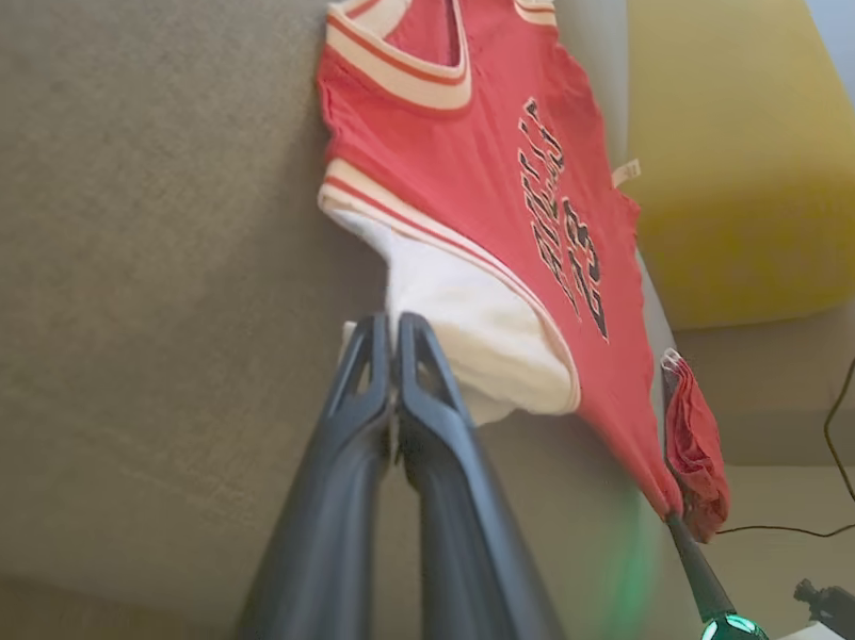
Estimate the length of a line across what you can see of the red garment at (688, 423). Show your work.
Actual span: about 20.2 cm
Opposite edges: (676, 353), (709, 539)
Apparent span = sqrt((709 - 676)^2 + (539 - 353)^2) = 189 px
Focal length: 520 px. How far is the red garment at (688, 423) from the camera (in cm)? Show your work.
Distance = focal length * actual span / apparent span = 520 * 20.2 / 189 = 55.6 cm
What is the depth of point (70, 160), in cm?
14.2
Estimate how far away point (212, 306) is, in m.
0.173
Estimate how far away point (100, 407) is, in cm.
15.1
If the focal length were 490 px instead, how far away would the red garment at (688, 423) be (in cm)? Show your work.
Distance = focal length * actual span / apparent span = 490 * 20.2 / 189 = 52.4 cm
